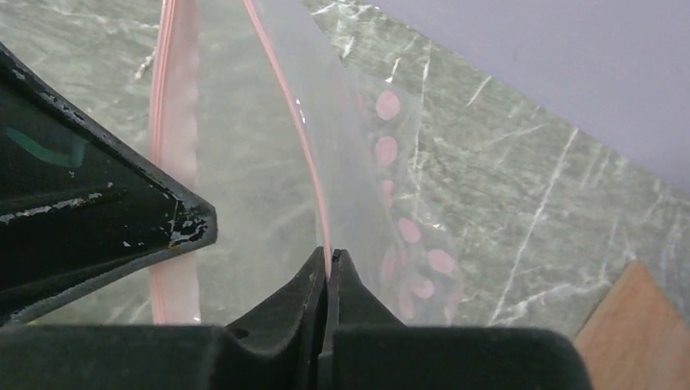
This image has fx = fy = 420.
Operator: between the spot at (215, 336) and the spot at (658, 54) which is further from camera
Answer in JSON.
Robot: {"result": "spot at (658, 54)"}
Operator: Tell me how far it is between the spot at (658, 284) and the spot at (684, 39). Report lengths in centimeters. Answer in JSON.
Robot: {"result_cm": 31.6}
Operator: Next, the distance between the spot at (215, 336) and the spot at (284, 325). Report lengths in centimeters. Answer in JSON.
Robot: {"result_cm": 4.6}
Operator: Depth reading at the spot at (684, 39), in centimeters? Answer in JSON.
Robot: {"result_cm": 42.6}
